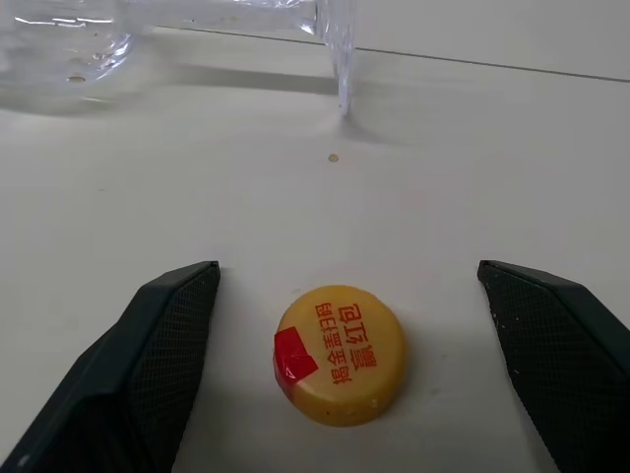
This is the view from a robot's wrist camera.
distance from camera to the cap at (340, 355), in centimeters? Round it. The cap at (340, 355) sits 8 cm from the camera.
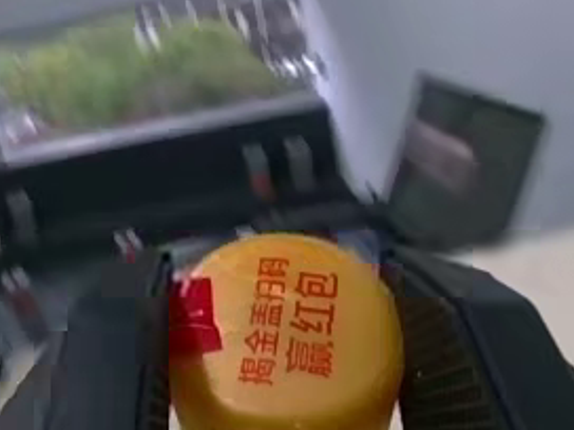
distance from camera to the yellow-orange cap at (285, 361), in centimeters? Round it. The yellow-orange cap at (285, 361) sits 9 cm from the camera.
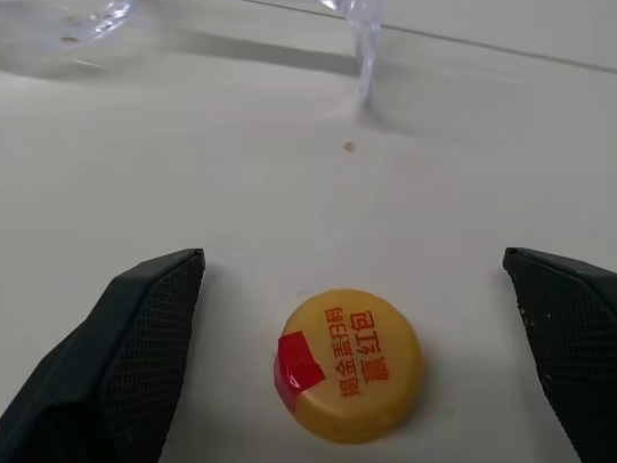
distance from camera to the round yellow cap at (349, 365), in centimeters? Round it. The round yellow cap at (349, 365) sits 9 cm from the camera.
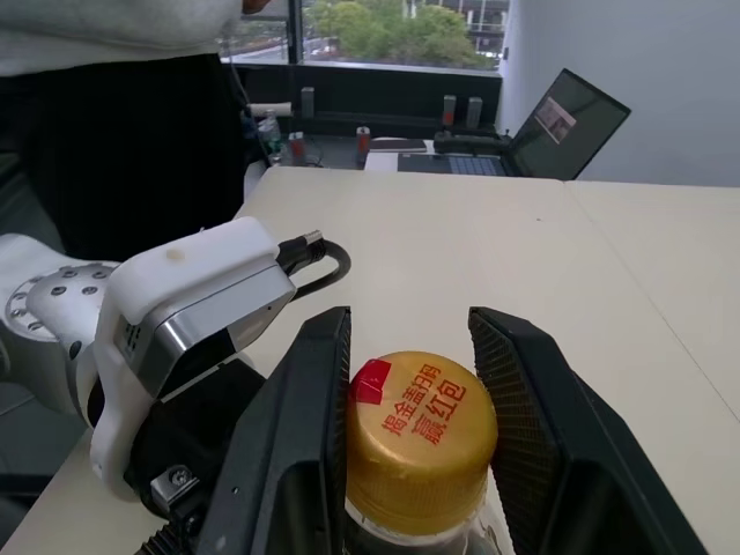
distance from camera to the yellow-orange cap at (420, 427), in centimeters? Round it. The yellow-orange cap at (420, 427) sits 8 cm from the camera.
